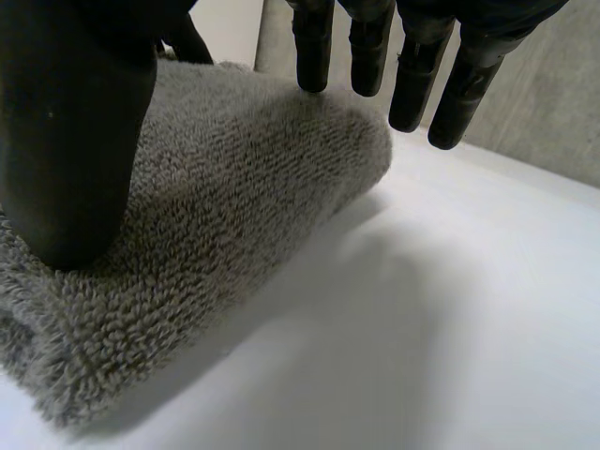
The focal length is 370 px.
**Question:** distance from camera to point 539,126 in m? Format: JSON
**Answer:** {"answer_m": 0.534}

**Question:** Given point 517,105 and point 261,65, return the one farther from the camera. Format: JSON
**Answer:** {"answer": "point 261,65"}

**Question:** What's the camera's distance to point 574,108 in m? Format: JSON
**Answer:** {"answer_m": 0.503}

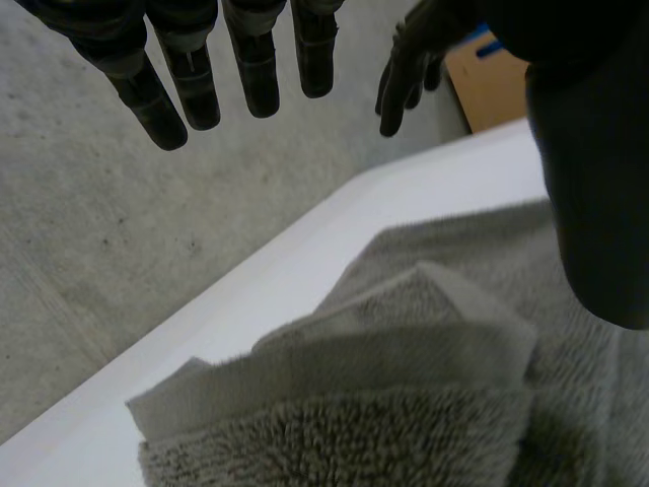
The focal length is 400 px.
**Question:** distance from camera to point 186,345 in m? Format: JSON
**Answer:** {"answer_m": 0.494}

**Question:** Given point 300,212 and point 91,261, return the one farther from the camera. Format: JSON
**Answer:** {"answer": "point 300,212"}

**Question:** What's the camera's distance to point 267,258 in m? Format: JSON
**Answer:** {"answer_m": 0.677}

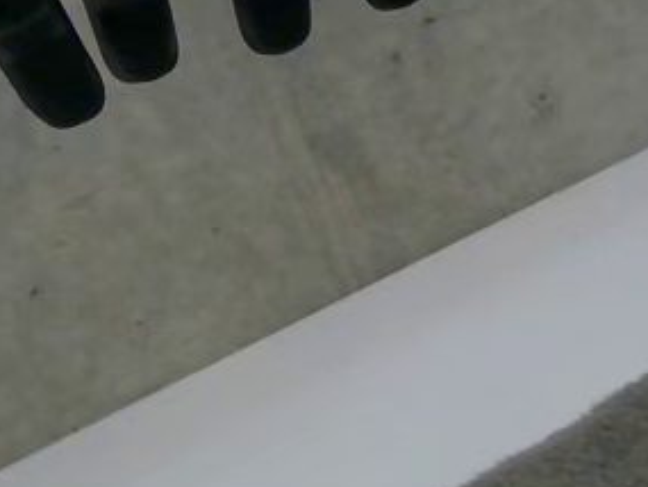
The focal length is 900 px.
**Question:** distance from camera to point 494,51 in m? Format: JSON
**Answer:** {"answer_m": 0.723}

**Question:** What's the camera's distance to point 362,112 in m? Format: JSON
**Answer:** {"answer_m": 0.690}

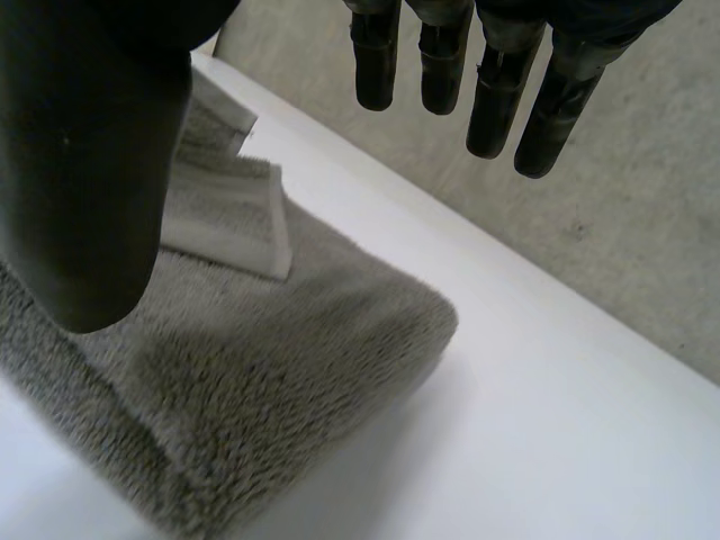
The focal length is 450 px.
**Question:** distance from camera to point 655,316 in m? Format: JSON
**Answer:** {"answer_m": 0.576}

**Question:** What's the camera's distance to point 450,142 in m? Format: JSON
**Answer:** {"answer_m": 0.688}

